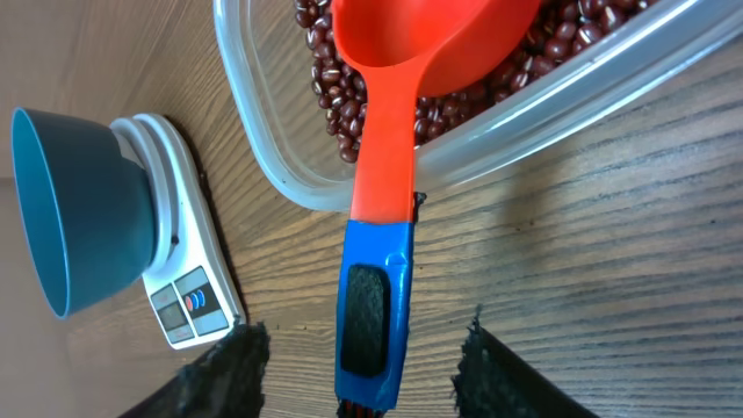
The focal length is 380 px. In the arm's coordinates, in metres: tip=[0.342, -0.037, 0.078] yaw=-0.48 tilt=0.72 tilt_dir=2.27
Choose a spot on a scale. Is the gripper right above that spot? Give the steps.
Scale: pixel (189, 285)
Going straight down, the gripper lands at: (367, 345)
Gap right in the picture ~ -0.261 m
Gap up in the picture ~ -0.073 m, ignoring height (the point only appears above the landing spot because of the viewpoint)
Picture right, in the arm's axes = (cos(yaw), sin(yaw)) = (cos(-0.48), sin(-0.48)) = (0.887, -0.462)
Picture up, in the arm's axes = (-sin(yaw), cos(yaw)) = (0.462, 0.887)
Move = gap right * picture right + gap up * picture up = -0.261 * (0.887, -0.462) + (-0.073) * (0.462, 0.887) = (-0.265, 0.056) m
Goal = tip + move = (0.342, -0.037) + (-0.265, 0.056) = (0.077, 0.019) m
Length of the move = sqrt((-0.265)**2 + 0.056**2) = 0.271 m
Lined up (within 0.02 m)? 0.271 >= 0.02, so no
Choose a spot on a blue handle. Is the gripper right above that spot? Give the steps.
Blue handle: pixel (377, 247)
Going straight down, the gripper lands at: (367, 345)
Gap right in the picture ~ 0.005 m
Gap up in the picture ~ 0.027 m
Picture right, in the arm's axes = (cos(yaw), sin(yaw)) = (cos(-0.48), sin(-0.48)) = (0.887, -0.462)
Picture up, in the arm's axes = (-sin(yaw), cos(yaw)) = (0.462, 0.887)
Move = gap right * picture right + gap up * picture up = 0.005 * (0.887, -0.462) + 0.027 * (0.462, 0.887) = (0.017, 0.022) m
Goal = tip + move = (0.342, -0.037) + (0.017, 0.022) = (0.359, -0.015) m
Length of the move = sqrt(0.017**2 + 0.022**2) = 0.028 m
Lined up (within 0.02 m)? 0.028 >= 0.02, so no
